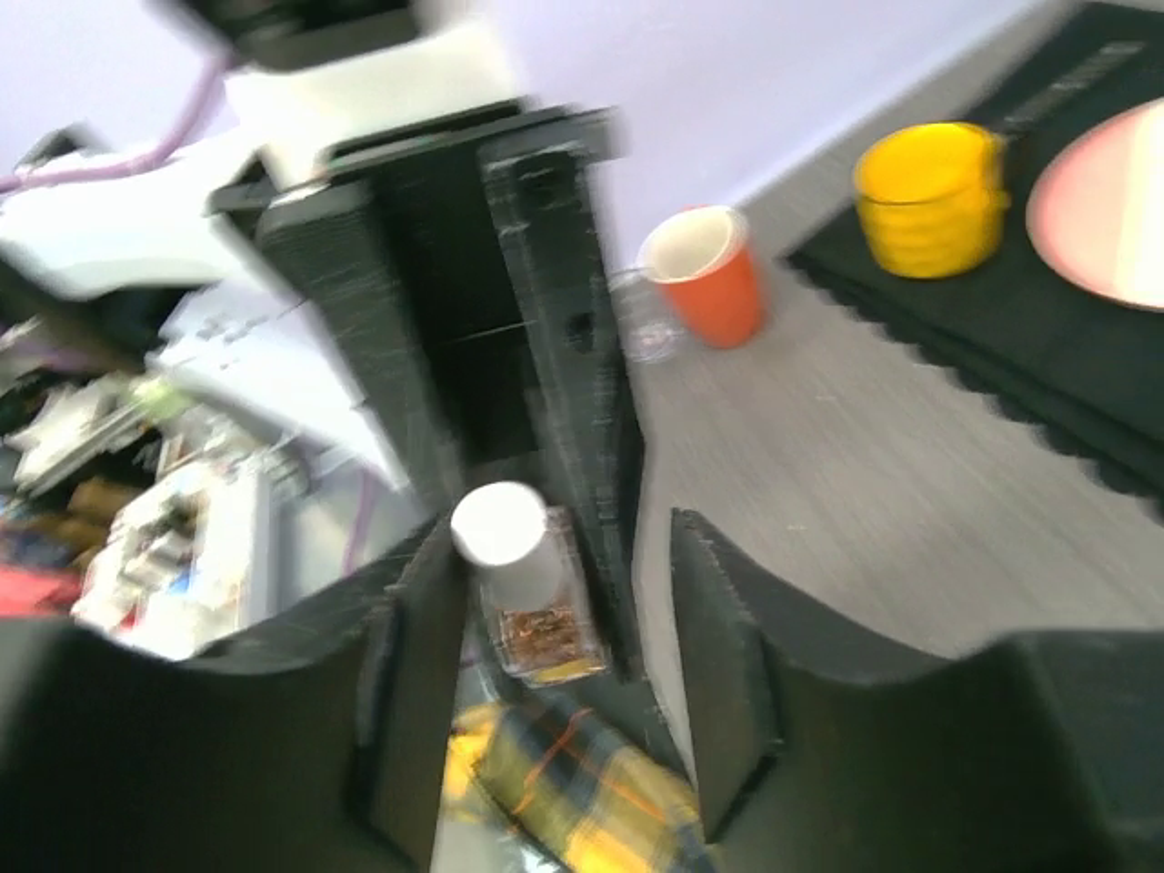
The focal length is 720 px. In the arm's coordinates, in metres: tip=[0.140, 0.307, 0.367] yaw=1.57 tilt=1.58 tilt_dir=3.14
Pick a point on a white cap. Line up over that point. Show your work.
White cap: at (502, 537)
Where the gripper would land: (607, 559)
Error right in the image ≈ 0.000 m
Error up in the image ≈ -0.017 m, ignoring height (the point only appears above the landing spot because of the viewpoint)
Image right, in the arm's axes = (cos(yaw), sin(yaw)) = (cos(1.57), sin(1.57)) = (0.001, 1.000)
Image up, in the arm's axes = (-sin(yaw), cos(yaw)) = (-1.000, 0.001)
Move = error right × image right + error up × image up = 0.000 × (0.001, 1.000) + (-0.017) × (-1.000, 0.001) = (0.017, 0.000) m
Goal = tip + move = (0.140, 0.307) + (0.017, 0.000) = (0.157, 0.307) m
Distance to move = √(0.017² + 0.000²) = 0.017 m
Lined up before moving (within 0.02 m)? 0.017 < 0.02, so yes
